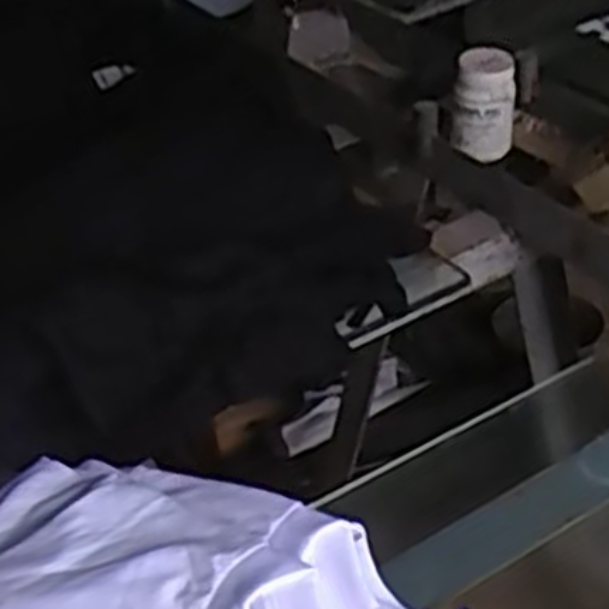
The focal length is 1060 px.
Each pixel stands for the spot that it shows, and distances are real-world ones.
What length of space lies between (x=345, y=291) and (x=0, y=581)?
0.400 m

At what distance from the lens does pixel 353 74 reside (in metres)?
1.497

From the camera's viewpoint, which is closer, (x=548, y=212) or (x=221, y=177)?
(x=221, y=177)

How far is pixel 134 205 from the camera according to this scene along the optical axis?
2.597ft

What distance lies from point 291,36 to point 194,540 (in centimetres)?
106.9

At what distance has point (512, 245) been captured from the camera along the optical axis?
3.648 feet

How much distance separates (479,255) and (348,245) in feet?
0.857

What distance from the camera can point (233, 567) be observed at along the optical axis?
59.2 cm

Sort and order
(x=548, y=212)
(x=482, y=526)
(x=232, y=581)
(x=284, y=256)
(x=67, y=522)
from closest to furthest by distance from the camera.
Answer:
(x=232, y=581) → (x=67, y=522) → (x=482, y=526) → (x=284, y=256) → (x=548, y=212)

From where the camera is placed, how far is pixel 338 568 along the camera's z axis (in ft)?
1.974

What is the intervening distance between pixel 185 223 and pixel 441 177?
53.1 cm

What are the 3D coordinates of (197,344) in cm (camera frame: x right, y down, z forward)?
(-8.6, 3.2, 84.4)

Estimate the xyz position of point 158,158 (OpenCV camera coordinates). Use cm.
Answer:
(-11.0, -10.8, 81.1)

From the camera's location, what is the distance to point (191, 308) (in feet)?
2.708

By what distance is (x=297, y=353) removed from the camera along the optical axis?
92.0 centimetres

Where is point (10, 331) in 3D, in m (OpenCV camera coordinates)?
(-0.214, 0.020, 0.771)

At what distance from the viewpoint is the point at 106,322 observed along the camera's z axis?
791 mm

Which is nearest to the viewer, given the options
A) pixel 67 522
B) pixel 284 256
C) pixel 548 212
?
pixel 67 522

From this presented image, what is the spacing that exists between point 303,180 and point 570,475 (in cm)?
29.8

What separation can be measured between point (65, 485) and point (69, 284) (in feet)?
0.500

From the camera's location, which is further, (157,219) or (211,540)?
(157,219)

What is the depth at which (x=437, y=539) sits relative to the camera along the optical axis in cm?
73.0

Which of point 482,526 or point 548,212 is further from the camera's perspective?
point 548,212
